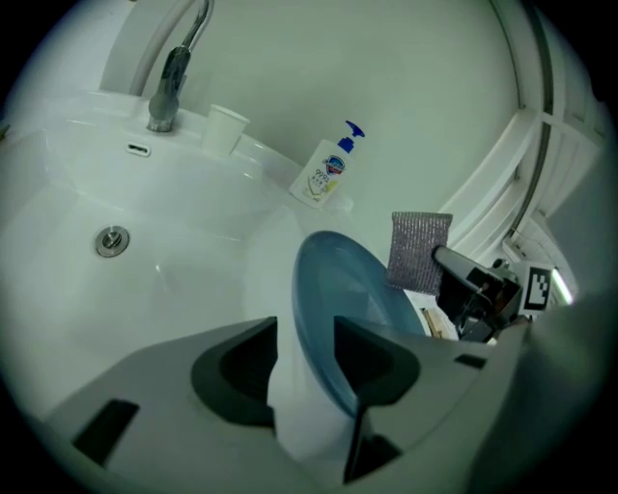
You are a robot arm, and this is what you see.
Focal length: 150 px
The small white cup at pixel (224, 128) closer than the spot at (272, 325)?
nope
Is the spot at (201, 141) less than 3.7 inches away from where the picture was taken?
nope
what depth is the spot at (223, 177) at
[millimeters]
218 millimeters, roughly.
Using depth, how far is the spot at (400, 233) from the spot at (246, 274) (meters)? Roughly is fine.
I get 0.26 meters.
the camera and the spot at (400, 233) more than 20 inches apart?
nope
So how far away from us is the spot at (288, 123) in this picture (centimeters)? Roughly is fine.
Depth: 35 centimeters.
